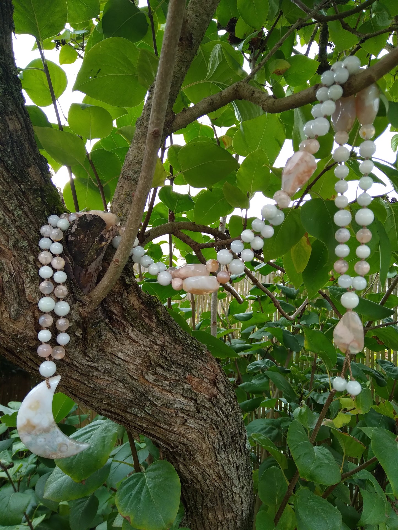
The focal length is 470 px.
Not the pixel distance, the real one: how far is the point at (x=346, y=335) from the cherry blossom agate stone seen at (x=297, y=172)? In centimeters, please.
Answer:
My estimate is 9.6 cm.
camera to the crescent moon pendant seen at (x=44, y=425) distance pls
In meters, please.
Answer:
The camera is 0.260 m from the crescent moon pendant seen at (x=44, y=425).
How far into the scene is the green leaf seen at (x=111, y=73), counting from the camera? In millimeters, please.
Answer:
291 mm or so.
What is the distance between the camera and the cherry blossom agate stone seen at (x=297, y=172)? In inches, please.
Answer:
That's 10.3 in.
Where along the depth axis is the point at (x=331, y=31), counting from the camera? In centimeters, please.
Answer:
Maybe 33.2 cm.
